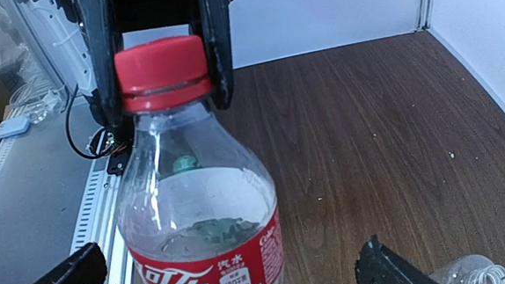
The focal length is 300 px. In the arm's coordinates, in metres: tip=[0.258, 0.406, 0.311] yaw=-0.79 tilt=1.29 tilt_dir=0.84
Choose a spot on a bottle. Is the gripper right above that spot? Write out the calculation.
Bottle: pixel (197, 212)
Spot straight below the gripper: (232, 265)
Gap right in the picture ≈ -0.007 m
Gap up in the picture ≈ 0.011 m
Picture right, in the arm's axes = (cos(yaw), sin(yaw)) = (cos(-0.79), sin(-0.79)) = (0.704, -0.710)
Picture up, in the arm's axes = (-sin(yaw), cos(yaw)) = (0.710, 0.704)
Move = gap right · picture right + gap up · picture up = -0.007 · (0.704, -0.710) + 0.011 · (0.710, 0.704) = (0.003, 0.013) m
New position = tip + move = (0.258, 0.406) + (0.003, 0.013) = (0.261, 0.419) m
Distance to move = √(0.003² + 0.013²) = 0.013 m
Lined up (within 0.02 m)? 0.013 < 0.02, so yes
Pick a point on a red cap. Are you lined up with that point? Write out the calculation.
Red cap: pixel (164, 76)
Spot straight below the gripper: (232, 265)
Gap right in the picture ≈ -0.008 m
Gap up in the picture ≈ 0.035 m
Picture right, in the arm's axes = (cos(yaw), sin(yaw)) = (cos(-0.79), sin(-0.79)) = (0.704, -0.710)
Picture up, in the arm's axes = (-sin(yaw), cos(yaw)) = (0.710, 0.704)
Move = gap right · picture right + gap up · picture up = -0.008 · (0.704, -0.710) + 0.035 · (0.710, 0.704) = (0.019, 0.030) m
New position = tip + move = (0.258, 0.406) + (0.019, 0.030) = (0.277, 0.436) m
Distance to move = √(0.019² + 0.030²) = 0.036 m
Lined up (within 0.02 m)? 0.036 ≥ 0.02, so no
